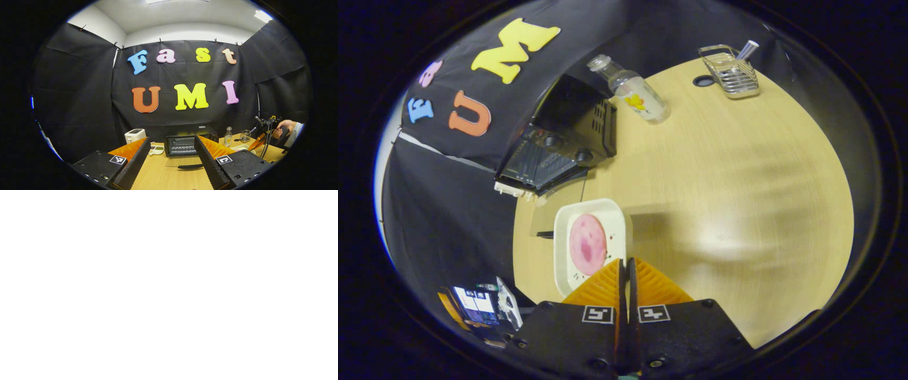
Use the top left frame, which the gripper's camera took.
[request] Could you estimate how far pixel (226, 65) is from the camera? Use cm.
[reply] 93.9 centimeters
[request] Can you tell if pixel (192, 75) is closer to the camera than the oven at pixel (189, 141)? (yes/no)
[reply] no
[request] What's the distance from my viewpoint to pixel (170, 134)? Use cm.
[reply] 55.4 centimeters
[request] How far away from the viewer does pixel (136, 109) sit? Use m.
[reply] 0.898 meters
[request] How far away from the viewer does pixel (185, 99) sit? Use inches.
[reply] 35.8 inches
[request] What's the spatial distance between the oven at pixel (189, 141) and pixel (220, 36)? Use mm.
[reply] 1728 millimeters
